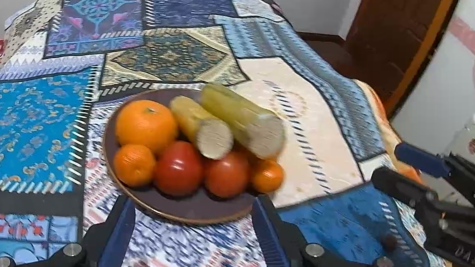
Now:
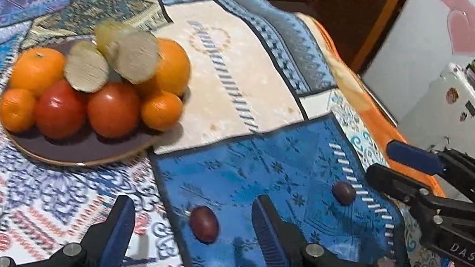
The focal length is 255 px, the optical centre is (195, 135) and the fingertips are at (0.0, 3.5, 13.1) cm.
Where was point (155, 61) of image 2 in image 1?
[278, 141]
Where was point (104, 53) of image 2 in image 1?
[231, 125]
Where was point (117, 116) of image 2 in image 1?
[235, 181]
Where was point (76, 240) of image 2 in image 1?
out of view
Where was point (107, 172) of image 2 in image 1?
[221, 227]
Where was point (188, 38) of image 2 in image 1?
[268, 100]
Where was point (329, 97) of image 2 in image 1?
[380, 161]
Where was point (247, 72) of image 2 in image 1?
[320, 138]
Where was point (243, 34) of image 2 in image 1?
[315, 101]
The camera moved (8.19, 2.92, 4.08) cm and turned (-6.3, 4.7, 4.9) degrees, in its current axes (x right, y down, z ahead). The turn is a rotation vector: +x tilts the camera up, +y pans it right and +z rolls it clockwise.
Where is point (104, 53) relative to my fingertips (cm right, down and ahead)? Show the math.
Same point in image 1: (231, 125)
Lens distortion: too large to triangulate
Depth by eye ≈ 17.5 cm
Right of the camera ≈ -6.8 cm
Down from the camera ≈ -6.2 cm
From the fingertips = (right, down, depth) - fingertips = (-6.8, -6.2, 17.5) - (0.0, 3.5, 13.1) = (-6.8, -9.7, 4.4) cm
Between the fingers? no
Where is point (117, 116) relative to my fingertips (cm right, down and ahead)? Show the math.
Same point in image 1: (235, 181)
Lens distortion: small
Without the rotation = (235, 181) rotated by (6.3, -4.7, -4.9) degrees = (216, 150)
Parallax in x = 216 - 117 = 99 px
Pixels from centre = 216 - 195 = 21 px
Depth = (focal length × move right - pixels from centre × move ahead) / parallax = (255 × 8.19 - 21 × 4.08) / 99 = (2088.45 - 85.68) / 99 = 2002.77 / 99 = 20.2 cm
Right of the camera ≈ -6.4 cm
Down from the camera ≈ -1.5 cm
From the fingertips = (right, down, depth) - fingertips = (-6.4, -1.5, 20.2) - (0.0, 3.5, 13.1) = (-6.4, -5.0, 7.1) cm
Between the fingers? no
